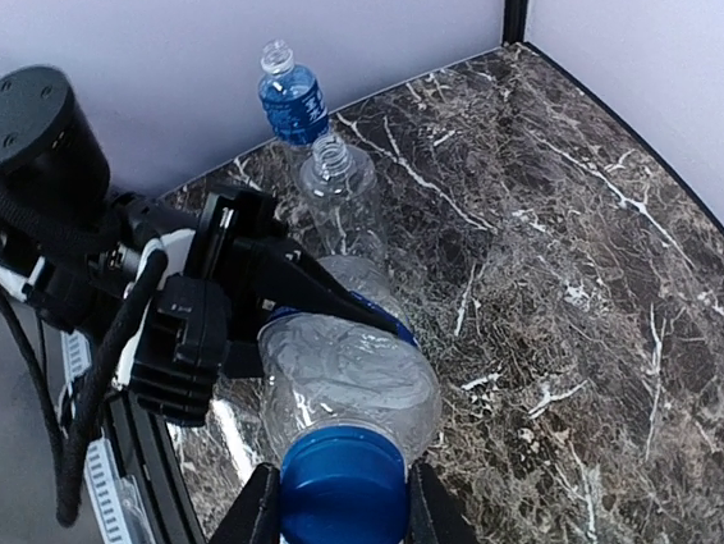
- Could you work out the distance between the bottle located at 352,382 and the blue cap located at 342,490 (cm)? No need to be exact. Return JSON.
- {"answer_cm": 6}
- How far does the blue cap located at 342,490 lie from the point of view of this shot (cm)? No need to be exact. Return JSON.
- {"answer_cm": 9}
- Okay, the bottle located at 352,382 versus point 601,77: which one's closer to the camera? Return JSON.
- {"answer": "bottle located at 352,382"}
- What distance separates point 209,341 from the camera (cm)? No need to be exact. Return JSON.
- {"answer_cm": 11}
